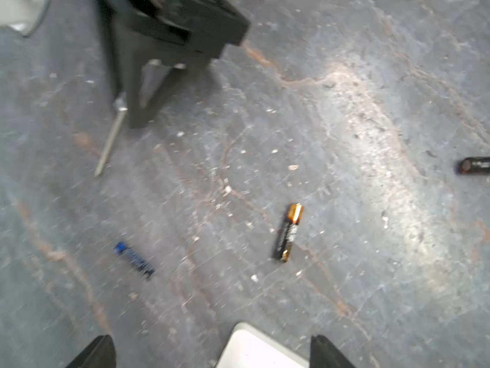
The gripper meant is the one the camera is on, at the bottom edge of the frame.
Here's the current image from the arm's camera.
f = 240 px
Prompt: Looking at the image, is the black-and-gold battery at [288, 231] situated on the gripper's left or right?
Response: Right

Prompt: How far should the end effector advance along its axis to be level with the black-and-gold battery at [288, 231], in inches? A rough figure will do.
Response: 4 inches

